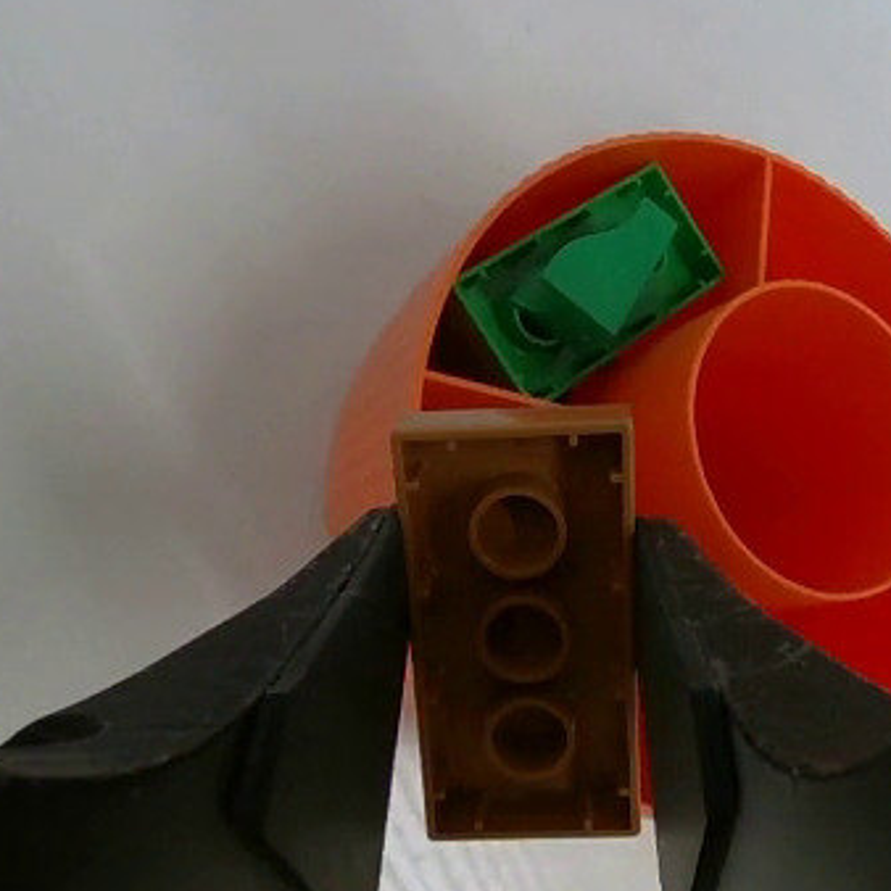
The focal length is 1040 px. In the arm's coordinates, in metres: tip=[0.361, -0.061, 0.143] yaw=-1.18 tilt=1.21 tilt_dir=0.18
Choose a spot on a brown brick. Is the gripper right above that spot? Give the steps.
Brown brick: pixel (517, 620)
Going straight down, the gripper lands at: (518, 535)
Gap right in the image ≈ -0.002 m
Gap up in the image ≈ -0.012 m
Image right, in the arm's axes = (cos(yaw), sin(yaw)) = (cos(-1.18), sin(-1.18)) = (0.381, -0.925)
Image up, in the arm's axes = (-sin(yaw), cos(yaw)) = (0.925, 0.381)
Move = gap right × image right + gap up × image up = -0.002 × (0.381, -0.925) + (-0.012) × (0.925, 0.381) = (-0.012, -0.003) m
Target = tip + move = (0.361, -0.061) + (-0.012, -0.003) = (0.349, -0.064) m
Length of the move = √((-0.012)² + (-0.003)²) = 0.012 m
Lined up (within 0.02 m)? 0.012 < 0.02, so yes
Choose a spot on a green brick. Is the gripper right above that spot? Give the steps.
Green brick: pixel (591, 286)
Going straight down, the gripper lands at: (518, 535)
Gap right in the image ≈ 0.030 m
Gap up in the image ≈ 0.056 m
Image right, in the arm's axes = (cos(yaw), sin(yaw)) = (cos(-1.18), sin(-1.18)) = (0.381, -0.925)
Image up, in the arm's axes = (-sin(yaw), cos(yaw)) = (0.925, 0.381)
Move = gap right × image right + gap up × image up = 0.030 × (0.381, -0.925) + 0.056 × (0.925, 0.381) = (0.063, -0.006) m
Target = tip + move = (0.361, -0.061) + (0.063, -0.006) = (0.424, -0.067) m
Length of the move = √(0.063² + (-0.006)²) = 0.063 m
Lined up (within 0.02 m)? 0.063 ≥ 0.02, so no
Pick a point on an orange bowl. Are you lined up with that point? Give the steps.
Orange bowl: pixel (868, 251)
Going straight down, the gripper lands at: (518, 535)
Gap right in the image ≈ 0.112 m
Gap up in the image ≈ 0.083 m
Image right, in the arm's axes = (cos(yaw), sin(yaw)) = (cos(-1.18), sin(-1.18)) = (0.381, -0.925)
Image up, in the arm's axes = (-sin(yaw), cos(yaw)) = (0.925, 0.381)
Move = gap right × image right + gap up × image up = 0.112 × (0.381, -0.925) + 0.083 × (0.925, 0.381) = (0.119, -0.072) m
Target = tip + move = (0.361, -0.061) + (0.119, -0.072) = (0.480, -0.133) m
Length of the move = √(0.119² + (-0.072)²) = 0.139 m
Lined up (within 0.02 m)? 0.139 ≥ 0.02, so no
